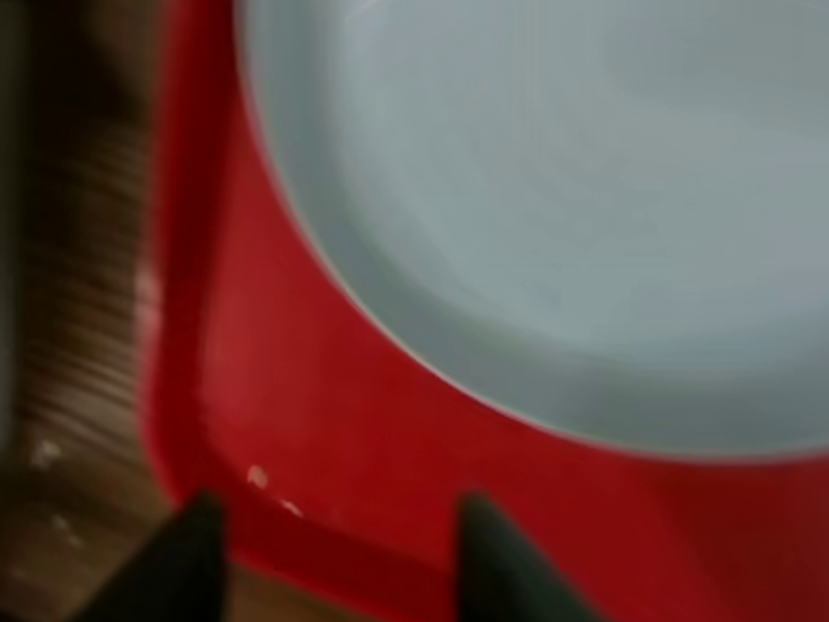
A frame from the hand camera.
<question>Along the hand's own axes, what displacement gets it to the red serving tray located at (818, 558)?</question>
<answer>Right by 12.1 centimetres, down by 7.3 centimetres, forward by 6.2 centimetres.</answer>
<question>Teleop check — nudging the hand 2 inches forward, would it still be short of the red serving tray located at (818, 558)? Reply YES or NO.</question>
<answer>YES.</answer>
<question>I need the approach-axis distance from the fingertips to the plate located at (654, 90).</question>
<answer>Approximately 9.1 centimetres.</answer>
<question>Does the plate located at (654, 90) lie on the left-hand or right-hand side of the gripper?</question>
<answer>Right.</answer>
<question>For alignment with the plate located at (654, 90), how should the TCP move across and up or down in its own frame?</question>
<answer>Right by 7.0 centimetres, up by 3.8 centimetres.</answer>
